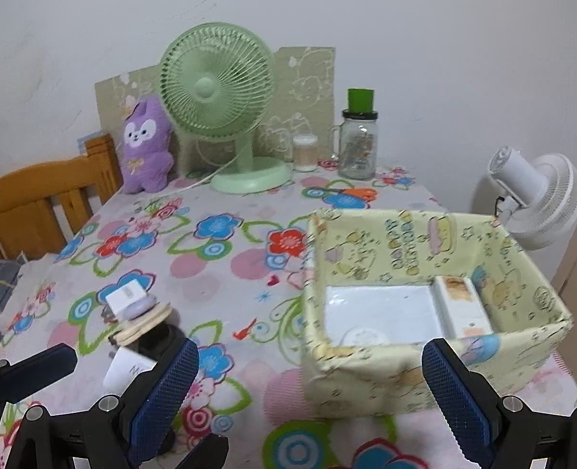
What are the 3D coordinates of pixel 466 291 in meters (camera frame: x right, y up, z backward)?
(0.182, -0.055, -0.260)

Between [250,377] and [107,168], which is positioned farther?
[107,168]

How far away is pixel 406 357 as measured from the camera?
13.6cm

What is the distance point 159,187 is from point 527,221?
34.76 inches

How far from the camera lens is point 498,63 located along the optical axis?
0.55 metres

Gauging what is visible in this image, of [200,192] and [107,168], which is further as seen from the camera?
[107,168]

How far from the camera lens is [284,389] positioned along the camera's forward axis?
22.2 cm

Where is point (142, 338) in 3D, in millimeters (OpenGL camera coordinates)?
(-141, -95, -245)

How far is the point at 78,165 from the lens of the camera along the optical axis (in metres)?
0.63

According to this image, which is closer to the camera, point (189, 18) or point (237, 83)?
point (237, 83)

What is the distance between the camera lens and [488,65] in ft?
1.82

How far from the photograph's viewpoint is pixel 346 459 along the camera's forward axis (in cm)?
16.4

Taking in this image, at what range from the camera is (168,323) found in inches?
10.51

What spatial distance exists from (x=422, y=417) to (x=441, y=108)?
0.71m

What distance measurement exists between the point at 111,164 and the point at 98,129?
0.368ft

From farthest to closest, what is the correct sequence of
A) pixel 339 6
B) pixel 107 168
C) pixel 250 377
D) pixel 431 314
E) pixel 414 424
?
pixel 107 168 → pixel 339 6 → pixel 431 314 → pixel 250 377 → pixel 414 424

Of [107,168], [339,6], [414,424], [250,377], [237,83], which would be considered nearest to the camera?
[414,424]

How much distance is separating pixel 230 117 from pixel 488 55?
683 millimetres

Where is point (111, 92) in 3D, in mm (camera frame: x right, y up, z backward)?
(-449, 364, -585)

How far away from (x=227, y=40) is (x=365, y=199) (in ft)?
1.19

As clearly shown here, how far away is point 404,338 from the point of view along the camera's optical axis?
246 millimetres

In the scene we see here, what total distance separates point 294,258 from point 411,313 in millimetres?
163

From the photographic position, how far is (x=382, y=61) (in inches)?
22.94
